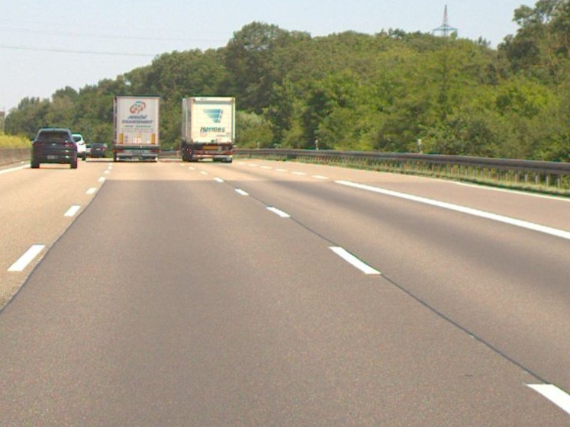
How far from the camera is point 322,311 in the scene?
69.9 feet

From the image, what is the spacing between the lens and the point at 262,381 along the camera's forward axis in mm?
15754

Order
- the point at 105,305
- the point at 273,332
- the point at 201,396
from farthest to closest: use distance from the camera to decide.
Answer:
the point at 105,305 > the point at 273,332 > the point at 201,396

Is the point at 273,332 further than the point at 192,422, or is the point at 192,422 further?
the point at 273,332

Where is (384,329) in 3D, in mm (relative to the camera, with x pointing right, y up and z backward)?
(747, -871, -19844)

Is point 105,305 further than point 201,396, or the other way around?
point 105,305

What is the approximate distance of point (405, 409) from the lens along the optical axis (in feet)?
47.0

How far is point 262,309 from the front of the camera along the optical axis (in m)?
21.6

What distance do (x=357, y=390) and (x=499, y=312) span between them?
672cm

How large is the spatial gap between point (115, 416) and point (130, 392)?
1039mm

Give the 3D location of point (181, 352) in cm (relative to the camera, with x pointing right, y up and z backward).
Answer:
(-69, -93, -1760)

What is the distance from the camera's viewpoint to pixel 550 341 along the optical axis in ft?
61.6

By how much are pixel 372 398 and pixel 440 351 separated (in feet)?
10.9

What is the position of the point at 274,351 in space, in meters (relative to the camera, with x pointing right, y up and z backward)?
(-0.07, -0.93, -17.69)

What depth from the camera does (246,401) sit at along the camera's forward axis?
569 inches

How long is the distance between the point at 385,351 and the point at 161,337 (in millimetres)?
1863

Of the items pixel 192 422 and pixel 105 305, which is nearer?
pixel 192 422

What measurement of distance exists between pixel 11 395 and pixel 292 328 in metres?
5.25

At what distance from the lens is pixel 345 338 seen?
18.9 meters

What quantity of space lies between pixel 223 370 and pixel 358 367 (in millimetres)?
1072

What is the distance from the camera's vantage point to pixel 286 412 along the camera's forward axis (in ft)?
45.8

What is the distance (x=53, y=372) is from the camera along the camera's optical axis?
52.6ft

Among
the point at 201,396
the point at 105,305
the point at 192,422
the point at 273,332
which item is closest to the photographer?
the point at 192,422
